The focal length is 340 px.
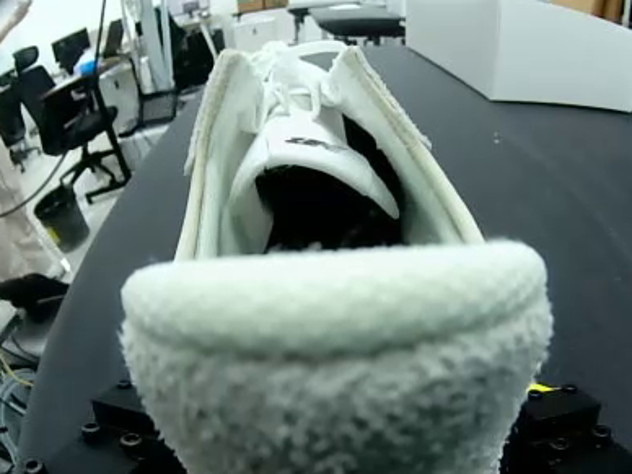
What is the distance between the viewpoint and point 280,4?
10.760ft

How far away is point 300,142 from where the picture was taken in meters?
0.114

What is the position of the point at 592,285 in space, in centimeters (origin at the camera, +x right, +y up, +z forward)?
(15.6, -2.7, 14.8)

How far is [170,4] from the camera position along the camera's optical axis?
10.656 feet

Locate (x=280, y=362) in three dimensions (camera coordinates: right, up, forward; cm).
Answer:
(-0.4, -1.4, 3.8)

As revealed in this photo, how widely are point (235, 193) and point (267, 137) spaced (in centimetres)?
2.5

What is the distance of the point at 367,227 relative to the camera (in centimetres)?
12.3

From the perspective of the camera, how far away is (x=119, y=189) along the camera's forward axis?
187.7 cm

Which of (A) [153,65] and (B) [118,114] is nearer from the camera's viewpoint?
(A) [153,65]

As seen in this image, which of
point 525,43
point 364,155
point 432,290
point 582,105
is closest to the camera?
point 432,290

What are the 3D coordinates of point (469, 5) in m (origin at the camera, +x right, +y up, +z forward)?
(0.192, 0.308, 0.345)

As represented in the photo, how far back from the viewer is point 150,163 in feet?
1.045

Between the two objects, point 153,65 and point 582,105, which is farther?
point 153,65

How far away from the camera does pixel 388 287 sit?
0.039 m

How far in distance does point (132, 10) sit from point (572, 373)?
2.303 metres

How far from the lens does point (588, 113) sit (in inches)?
13.88

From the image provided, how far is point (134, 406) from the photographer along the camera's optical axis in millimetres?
67

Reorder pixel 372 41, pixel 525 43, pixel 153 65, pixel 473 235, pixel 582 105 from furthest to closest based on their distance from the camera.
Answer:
pixel 153 65 → pixel 372 41 → pixel 582 105 → pixel 525 43 → pixel 473 235

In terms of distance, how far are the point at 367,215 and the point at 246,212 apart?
0.043 meters

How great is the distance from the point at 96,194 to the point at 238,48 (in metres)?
2.303

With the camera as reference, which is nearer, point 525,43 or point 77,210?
point 525,43

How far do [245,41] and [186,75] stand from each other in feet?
4.587

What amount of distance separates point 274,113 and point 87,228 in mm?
1889
